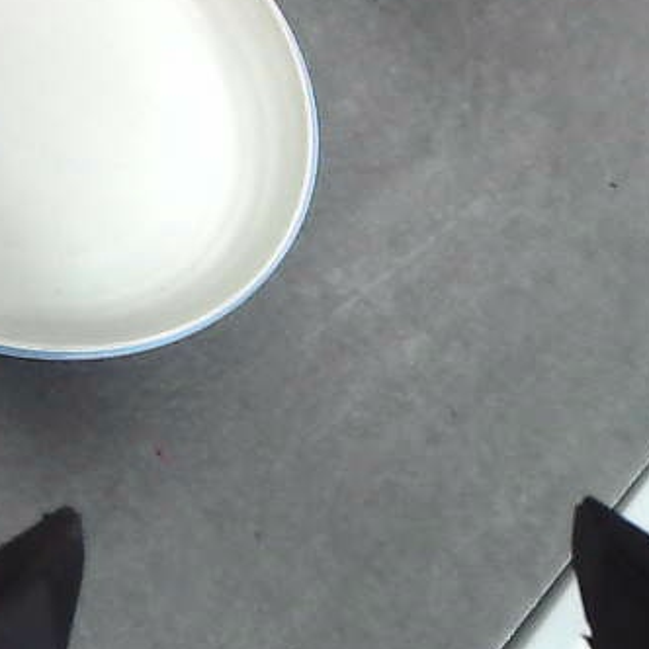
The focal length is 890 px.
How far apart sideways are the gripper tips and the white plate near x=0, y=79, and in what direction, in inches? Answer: Left: 4.7 inches.
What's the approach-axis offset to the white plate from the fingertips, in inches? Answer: 8.9 inches.
